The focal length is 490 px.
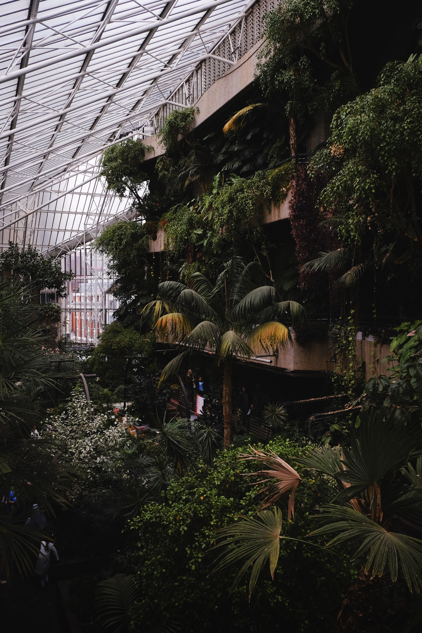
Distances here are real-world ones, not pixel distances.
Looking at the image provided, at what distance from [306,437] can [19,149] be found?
619 inches

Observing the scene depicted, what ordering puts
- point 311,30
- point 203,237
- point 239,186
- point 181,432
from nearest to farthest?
point 181,432
point 311,30
point 239,186
point 203,237

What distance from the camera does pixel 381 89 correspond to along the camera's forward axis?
261 inches

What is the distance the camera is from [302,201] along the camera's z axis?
10.5 meters

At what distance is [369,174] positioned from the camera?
703 cm

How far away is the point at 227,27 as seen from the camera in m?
15.2

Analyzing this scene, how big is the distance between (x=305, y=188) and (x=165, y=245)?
7.55 m

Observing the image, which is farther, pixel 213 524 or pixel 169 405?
pixel 169 405

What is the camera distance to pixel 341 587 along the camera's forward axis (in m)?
4.13

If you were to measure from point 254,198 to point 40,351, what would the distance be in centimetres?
750

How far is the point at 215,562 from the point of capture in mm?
4461

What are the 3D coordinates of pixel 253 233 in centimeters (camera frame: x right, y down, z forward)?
(108, -214, 1267)

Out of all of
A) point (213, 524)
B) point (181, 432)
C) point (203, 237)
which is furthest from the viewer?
point (203, 237)

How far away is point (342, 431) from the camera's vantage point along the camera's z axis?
25.7 feet

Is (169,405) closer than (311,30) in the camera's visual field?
No

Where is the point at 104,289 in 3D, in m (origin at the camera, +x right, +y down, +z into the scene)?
(-7.70, -1.94, 35.78)

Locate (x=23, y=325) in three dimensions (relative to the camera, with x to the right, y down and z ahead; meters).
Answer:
(-2.06, 0.10, 5.43)

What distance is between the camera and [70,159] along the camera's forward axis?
24141 millimetres

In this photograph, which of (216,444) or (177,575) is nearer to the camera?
(177,575)

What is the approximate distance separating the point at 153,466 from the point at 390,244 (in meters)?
5.20

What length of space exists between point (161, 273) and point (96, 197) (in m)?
19.6

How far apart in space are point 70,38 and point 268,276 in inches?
280

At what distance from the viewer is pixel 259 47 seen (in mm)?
11352
